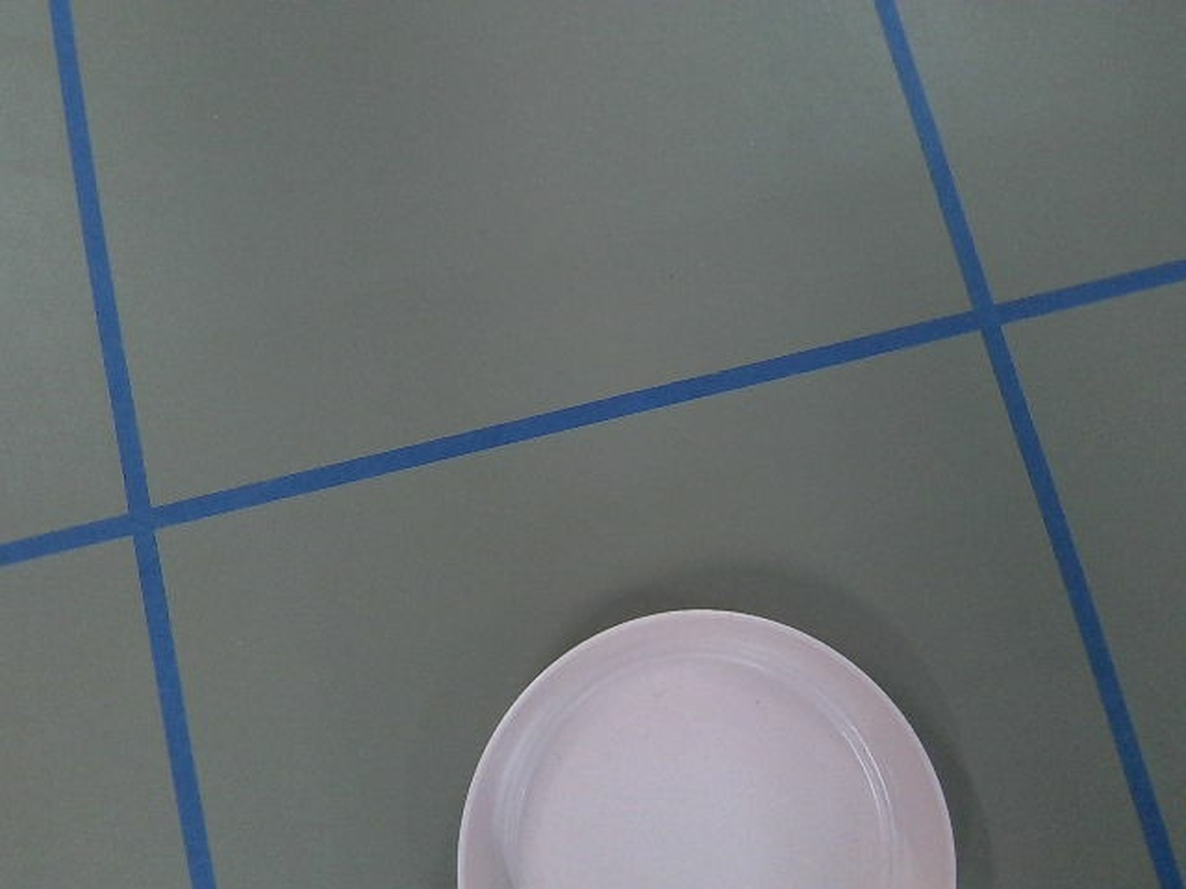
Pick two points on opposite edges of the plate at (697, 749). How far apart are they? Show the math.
Real size: about 18.0 cm
Edges: (486, 750), (921, 750)
Size in the image = 921 - 486 = 435 px
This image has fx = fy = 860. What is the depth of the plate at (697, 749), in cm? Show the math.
Depth = focal length * real size / size in the image = 860 * 18.0 / 435 = 35.6 cm
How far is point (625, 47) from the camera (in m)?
0.427
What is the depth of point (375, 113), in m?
0.421
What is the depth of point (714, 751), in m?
0.375
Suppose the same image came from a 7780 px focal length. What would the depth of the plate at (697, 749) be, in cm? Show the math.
Depth = focal length * real size / size in the image = 7780 * 18.0 / 435 = 321.9 cm
